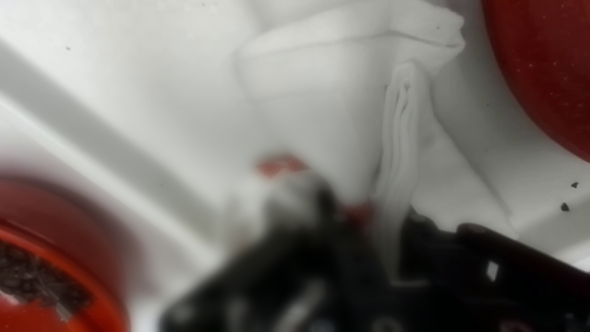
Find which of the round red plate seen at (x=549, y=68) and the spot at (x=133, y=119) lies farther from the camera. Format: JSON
{"value": "spot at (x=133, y=119)"}
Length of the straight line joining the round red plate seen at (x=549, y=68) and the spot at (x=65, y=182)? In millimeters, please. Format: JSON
{"value_mm": 269}
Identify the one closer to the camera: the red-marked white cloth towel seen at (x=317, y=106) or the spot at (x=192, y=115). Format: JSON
{"value": "red-marked white cloth towel seen at (x=317, y=106)"}
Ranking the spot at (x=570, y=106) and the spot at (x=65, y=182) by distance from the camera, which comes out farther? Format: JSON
{"value": "spot at (x=65, y=182)"}
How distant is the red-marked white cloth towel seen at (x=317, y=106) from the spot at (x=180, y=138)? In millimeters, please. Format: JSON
{"value_mm": 88}
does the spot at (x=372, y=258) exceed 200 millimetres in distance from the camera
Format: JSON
{"value": false}
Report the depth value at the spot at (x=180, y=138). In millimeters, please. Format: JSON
{"value_mm": 192}
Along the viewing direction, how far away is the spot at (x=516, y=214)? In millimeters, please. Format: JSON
{"value_mm": 211}
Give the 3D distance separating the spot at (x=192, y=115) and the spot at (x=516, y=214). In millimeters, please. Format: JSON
{"value_mm": 204}
